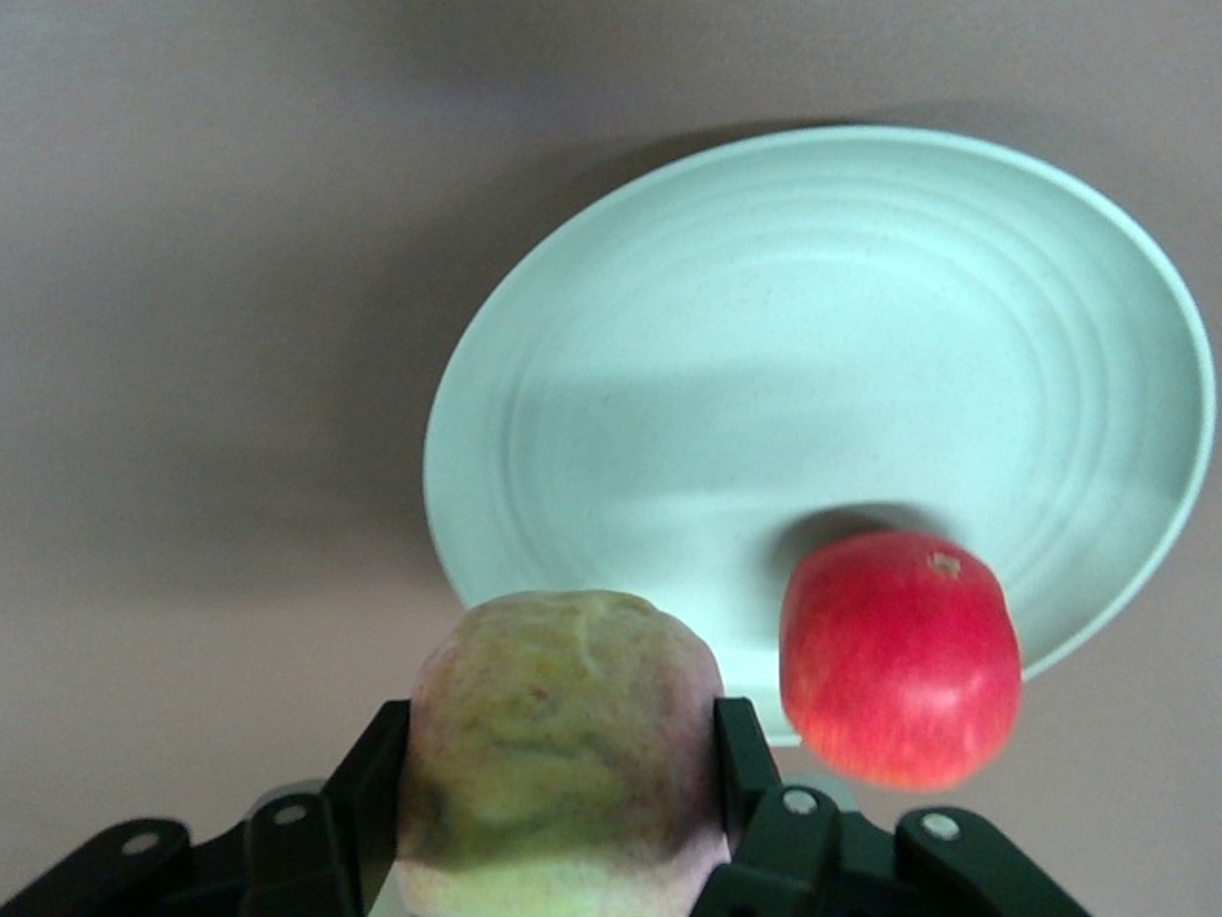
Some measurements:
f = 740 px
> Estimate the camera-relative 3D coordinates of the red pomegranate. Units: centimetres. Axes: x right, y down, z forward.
7.8, 5.5, 20.2
